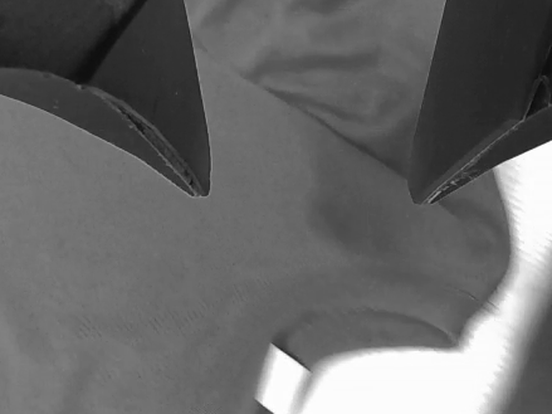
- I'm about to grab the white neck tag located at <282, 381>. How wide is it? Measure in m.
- Roughly 0.020 metres.
